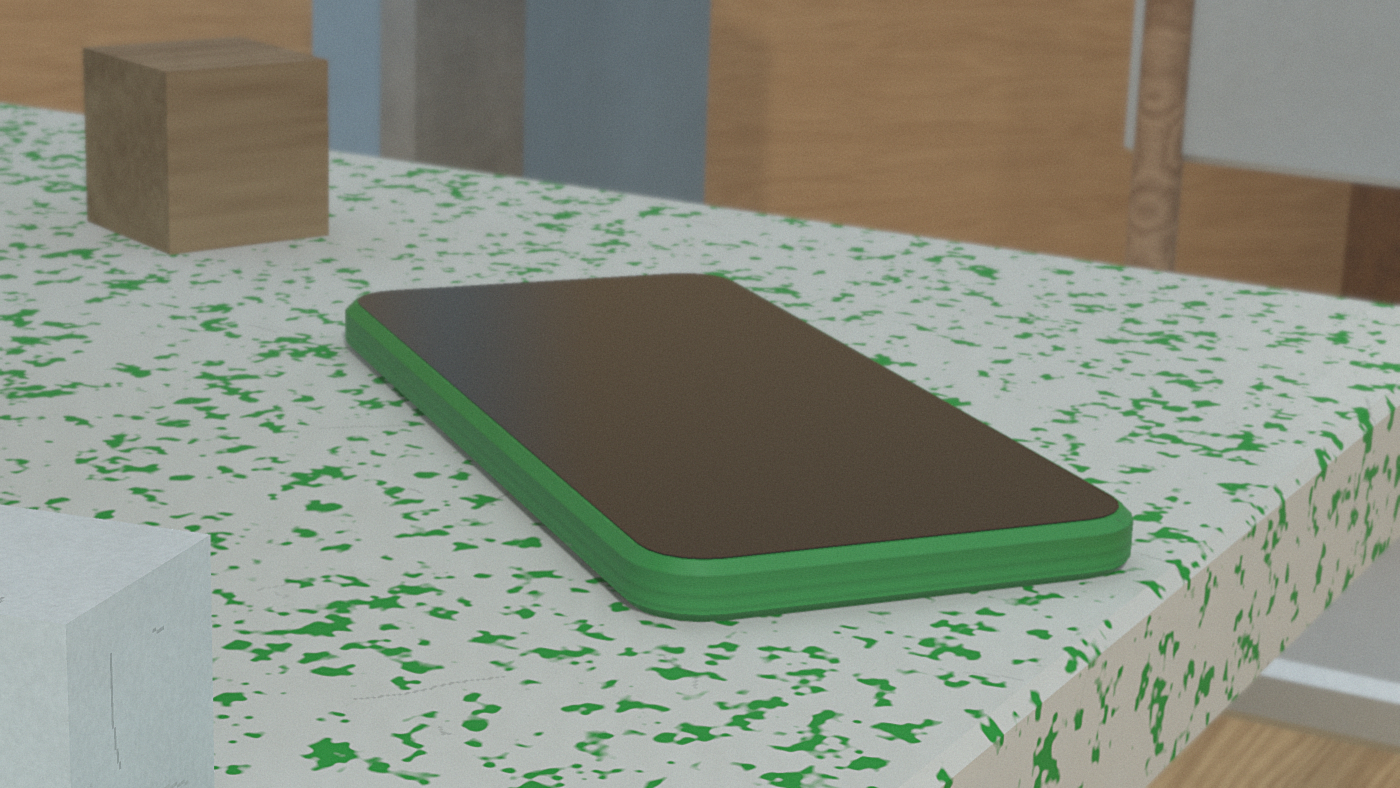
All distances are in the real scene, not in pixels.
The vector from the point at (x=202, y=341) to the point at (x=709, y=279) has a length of 8.9cm.
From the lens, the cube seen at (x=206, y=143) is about 51.2cm away.
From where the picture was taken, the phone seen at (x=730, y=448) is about 37.3cm away.
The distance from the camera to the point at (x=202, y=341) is 45.1cm.
